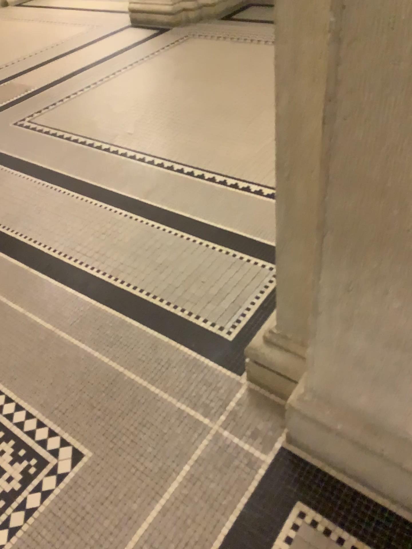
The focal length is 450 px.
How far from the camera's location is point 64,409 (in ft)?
5.32

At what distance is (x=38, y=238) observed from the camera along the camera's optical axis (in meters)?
2.45

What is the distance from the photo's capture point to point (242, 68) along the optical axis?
13.4 feet

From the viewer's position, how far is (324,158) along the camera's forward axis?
2.54ft

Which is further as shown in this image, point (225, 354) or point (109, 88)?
point (109, 88)

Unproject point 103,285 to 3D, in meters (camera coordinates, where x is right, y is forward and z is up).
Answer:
(-0.48, 2.10, -0.08)

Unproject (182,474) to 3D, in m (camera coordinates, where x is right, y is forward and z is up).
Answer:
(-0.07, 1.40, -0.64)

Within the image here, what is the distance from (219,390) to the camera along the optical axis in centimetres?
161

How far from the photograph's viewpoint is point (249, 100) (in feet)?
11.5

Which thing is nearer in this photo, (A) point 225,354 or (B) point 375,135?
(B) point 375,135

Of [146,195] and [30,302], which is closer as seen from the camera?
[30,302]

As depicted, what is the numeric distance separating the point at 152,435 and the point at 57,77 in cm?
406

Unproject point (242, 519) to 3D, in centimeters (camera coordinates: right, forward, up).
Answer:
(11, 129, -72)

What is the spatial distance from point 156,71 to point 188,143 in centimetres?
167

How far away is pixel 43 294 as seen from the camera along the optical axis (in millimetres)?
2105

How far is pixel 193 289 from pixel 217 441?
722 mm

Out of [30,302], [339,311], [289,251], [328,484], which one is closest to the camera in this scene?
[339,311]

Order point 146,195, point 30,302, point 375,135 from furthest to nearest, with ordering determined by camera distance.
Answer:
point 146,195
point 30,302
point 375,135

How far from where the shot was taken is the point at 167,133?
3.22 meters

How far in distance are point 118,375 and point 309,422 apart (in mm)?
750

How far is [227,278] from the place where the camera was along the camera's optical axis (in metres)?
2.02

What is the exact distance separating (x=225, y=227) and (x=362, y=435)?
1.34m

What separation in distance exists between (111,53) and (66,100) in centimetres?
131
